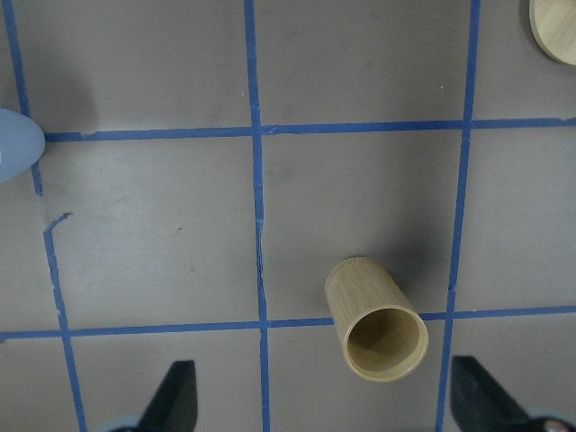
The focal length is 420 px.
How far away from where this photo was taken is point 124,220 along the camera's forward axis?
1.579 ft

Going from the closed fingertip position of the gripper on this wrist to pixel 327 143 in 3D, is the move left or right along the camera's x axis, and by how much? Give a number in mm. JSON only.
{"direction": "right", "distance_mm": 30}

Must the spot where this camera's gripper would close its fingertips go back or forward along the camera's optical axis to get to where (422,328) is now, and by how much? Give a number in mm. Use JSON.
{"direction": "forward", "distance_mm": 236}

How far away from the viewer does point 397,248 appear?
0.506 m

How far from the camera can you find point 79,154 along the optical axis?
1.509ft

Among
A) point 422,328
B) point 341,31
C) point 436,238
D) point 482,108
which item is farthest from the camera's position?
point 436,238

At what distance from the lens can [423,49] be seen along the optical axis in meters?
0.447

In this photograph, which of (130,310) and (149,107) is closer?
(149,107)

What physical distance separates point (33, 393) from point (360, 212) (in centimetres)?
47.7

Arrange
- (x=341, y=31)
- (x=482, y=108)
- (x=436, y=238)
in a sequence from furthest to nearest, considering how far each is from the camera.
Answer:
(x=436, y=238)
(x=482, y=108)
(x=341, y=31)

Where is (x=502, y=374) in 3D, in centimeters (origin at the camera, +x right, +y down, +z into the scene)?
(28.6, 21.3, 56.0)

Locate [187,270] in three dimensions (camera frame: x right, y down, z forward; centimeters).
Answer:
(-12.2, 6.5, 50.1)

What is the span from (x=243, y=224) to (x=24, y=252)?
0.842ft

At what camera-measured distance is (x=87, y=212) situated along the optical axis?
0.477 metres

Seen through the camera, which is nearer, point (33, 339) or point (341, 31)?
point (341, 31)

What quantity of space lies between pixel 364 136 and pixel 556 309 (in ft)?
1.119

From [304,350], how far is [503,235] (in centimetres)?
28.4

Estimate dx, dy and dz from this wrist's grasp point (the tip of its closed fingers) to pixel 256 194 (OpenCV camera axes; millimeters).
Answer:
(-51, -82, 320)

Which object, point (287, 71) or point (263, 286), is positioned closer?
point (287, 71)

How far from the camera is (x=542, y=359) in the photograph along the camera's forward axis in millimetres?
556

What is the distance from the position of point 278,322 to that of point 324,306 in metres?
0.061

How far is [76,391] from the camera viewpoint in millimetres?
538

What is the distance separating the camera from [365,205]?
19.27 inches

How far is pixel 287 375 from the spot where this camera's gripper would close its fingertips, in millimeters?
414

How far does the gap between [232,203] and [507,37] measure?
350mm

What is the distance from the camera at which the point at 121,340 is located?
1.711ft

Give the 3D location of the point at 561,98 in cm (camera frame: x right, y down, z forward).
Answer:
(30.4, -13.2, 46.7)
